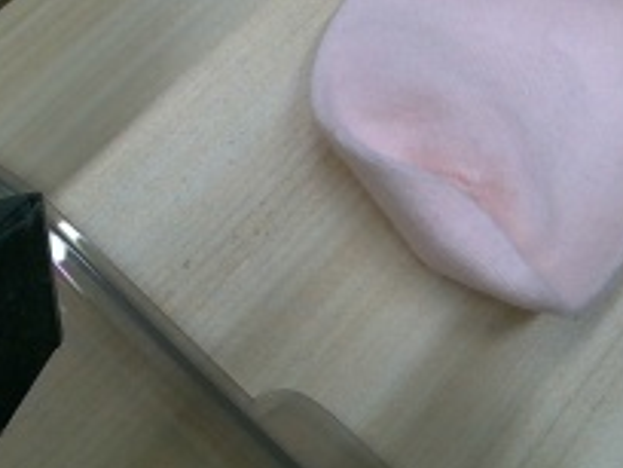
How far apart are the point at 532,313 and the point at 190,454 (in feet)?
0.24

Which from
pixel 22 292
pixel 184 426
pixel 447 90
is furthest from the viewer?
pixel 447 90

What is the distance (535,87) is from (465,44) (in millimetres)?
19

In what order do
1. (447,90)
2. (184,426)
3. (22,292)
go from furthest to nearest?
1. (447,90)
2. (184,426)
3. (22,292)

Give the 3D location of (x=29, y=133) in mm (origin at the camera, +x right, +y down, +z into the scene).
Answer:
(-61, -22, 144)

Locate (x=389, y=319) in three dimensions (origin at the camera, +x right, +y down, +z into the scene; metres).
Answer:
(0.016, 0.017, 0.133)

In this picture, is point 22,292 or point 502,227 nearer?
point 22,292

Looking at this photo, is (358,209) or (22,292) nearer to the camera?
(22,292)

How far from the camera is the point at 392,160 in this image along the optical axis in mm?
135

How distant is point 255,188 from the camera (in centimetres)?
14.0

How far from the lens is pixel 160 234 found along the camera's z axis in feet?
0.45

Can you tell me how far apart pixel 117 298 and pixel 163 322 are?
0.035ft

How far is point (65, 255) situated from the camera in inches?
5.32

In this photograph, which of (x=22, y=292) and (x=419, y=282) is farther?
(x=419, y=282)

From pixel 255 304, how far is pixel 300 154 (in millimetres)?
34

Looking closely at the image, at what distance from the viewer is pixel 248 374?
130mm

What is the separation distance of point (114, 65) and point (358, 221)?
0.07m

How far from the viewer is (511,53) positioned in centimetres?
15.0

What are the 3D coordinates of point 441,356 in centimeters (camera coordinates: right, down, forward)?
(2.6, 2.4, 13.1)

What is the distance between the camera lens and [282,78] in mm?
148

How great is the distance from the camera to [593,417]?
127mm

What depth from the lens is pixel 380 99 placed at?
147 mm

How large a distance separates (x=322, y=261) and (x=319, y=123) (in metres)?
0.03
